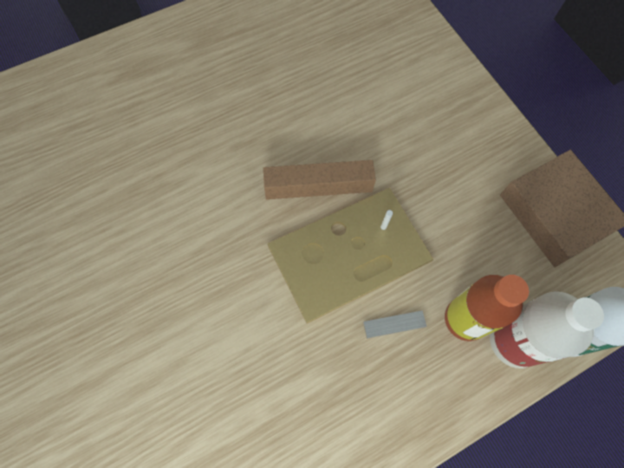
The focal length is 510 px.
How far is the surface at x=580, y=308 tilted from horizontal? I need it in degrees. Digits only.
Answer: 0
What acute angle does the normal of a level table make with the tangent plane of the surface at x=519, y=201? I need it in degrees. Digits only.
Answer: 1
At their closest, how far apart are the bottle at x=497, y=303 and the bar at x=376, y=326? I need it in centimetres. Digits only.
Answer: 2.6
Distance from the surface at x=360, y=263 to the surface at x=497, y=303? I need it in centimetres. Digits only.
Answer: 19.2
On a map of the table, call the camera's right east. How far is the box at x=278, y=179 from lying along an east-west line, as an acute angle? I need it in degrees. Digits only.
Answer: 5
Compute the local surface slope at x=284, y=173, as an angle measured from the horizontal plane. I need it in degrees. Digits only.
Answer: 0
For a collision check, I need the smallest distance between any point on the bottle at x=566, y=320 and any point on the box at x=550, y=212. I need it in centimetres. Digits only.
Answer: 8.1
